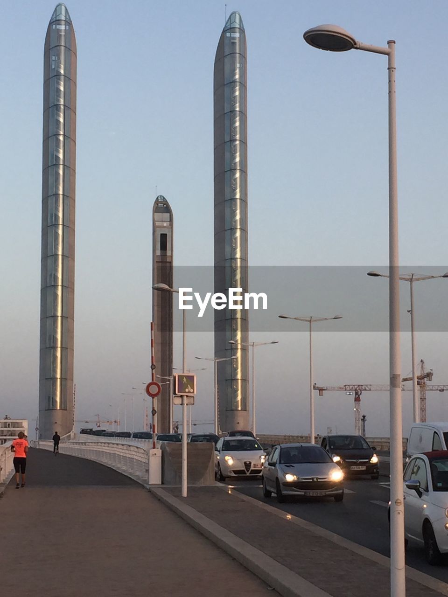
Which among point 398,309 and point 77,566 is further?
point 77,566

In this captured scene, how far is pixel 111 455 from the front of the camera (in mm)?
46438

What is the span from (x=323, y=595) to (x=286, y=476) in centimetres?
1487

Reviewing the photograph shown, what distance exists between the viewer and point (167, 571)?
11.7m

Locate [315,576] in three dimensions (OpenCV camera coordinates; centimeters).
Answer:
(103, 313, 1081)

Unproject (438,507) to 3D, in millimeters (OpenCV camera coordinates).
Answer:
(2909, 2839, 13031)

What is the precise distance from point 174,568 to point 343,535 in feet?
18.6

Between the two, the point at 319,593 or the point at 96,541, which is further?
the point at 96,541

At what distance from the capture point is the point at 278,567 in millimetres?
11312

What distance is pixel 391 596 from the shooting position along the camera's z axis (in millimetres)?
8680

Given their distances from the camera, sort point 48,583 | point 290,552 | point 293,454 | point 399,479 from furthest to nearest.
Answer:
1. point 293,454
2. point 290,552
3. point 48,583
4. point 399,479

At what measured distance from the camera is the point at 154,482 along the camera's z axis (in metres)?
29.1

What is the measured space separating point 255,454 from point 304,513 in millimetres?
13387

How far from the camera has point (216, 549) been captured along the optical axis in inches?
548

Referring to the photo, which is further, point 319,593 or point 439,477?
point 439,477

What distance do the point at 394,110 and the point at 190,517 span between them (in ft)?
33.4

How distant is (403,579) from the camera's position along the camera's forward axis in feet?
28.4

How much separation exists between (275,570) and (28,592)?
281 centimetres

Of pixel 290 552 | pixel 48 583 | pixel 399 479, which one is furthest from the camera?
pixel 290 552

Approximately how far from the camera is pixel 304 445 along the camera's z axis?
26234 mm

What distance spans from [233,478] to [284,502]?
1209 centimetres

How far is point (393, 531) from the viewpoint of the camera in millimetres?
9000

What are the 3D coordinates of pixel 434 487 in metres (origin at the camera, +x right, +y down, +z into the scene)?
(3.00, 2.69, 13.67)
